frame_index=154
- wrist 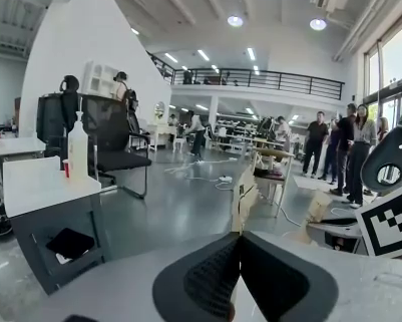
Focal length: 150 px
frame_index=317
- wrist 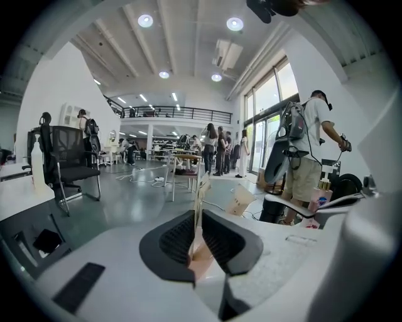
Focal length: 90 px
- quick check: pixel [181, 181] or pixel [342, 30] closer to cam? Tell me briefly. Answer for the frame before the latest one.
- Of pixel [181, 181] and pixel [342, 30], the shallower in depth is pixel [181, 181].
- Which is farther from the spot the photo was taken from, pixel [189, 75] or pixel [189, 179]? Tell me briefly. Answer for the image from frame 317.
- Depth comparison of pixel [189, 75] and pixel [189, 179]: the farther is pixel [189, 75].
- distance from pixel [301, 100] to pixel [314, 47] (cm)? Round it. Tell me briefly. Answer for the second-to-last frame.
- distance from pixel [301, 100] to pixel [314, 47] is roughly 235 centimeters
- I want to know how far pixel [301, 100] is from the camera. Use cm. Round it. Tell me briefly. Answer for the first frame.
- Looking through the camera, pixel [301, 100] is about 440 centimeters away.
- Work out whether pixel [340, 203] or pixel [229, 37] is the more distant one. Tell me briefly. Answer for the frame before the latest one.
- Of the pair pixel [340, 203] and pixel [229, 37], the one farther out is pixel [229, 37].
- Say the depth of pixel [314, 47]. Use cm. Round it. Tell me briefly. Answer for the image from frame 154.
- The distance from the camera to pixel [314, 47] is 385 centimeters.
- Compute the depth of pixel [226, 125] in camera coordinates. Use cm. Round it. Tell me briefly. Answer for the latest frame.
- The estimated depth of pixel [226, 125] from the camera is 553 centimeters.
